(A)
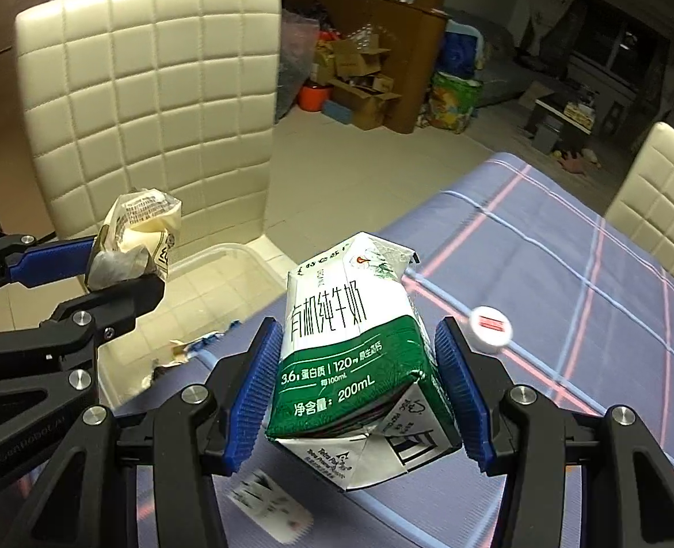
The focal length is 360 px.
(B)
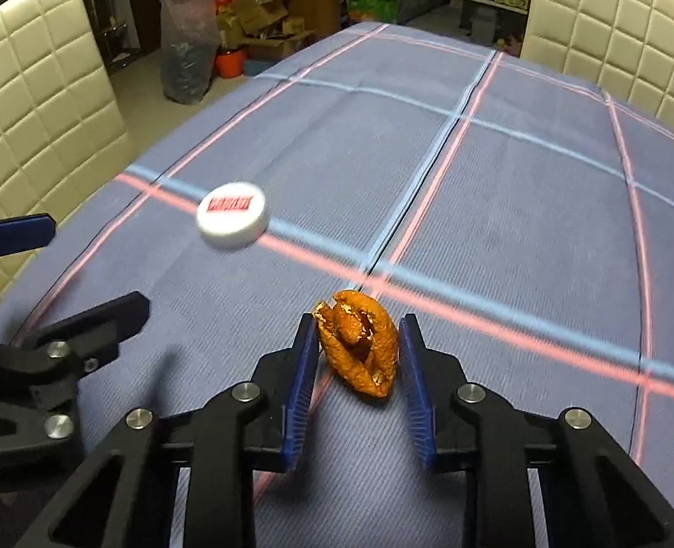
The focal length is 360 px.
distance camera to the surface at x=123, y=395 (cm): 13.2
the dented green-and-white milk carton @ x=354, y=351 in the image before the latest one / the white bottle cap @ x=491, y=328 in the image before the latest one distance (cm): 20.1
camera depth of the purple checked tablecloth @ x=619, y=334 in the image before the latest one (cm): 29.2
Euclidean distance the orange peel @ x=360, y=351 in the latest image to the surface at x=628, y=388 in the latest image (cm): 13.3
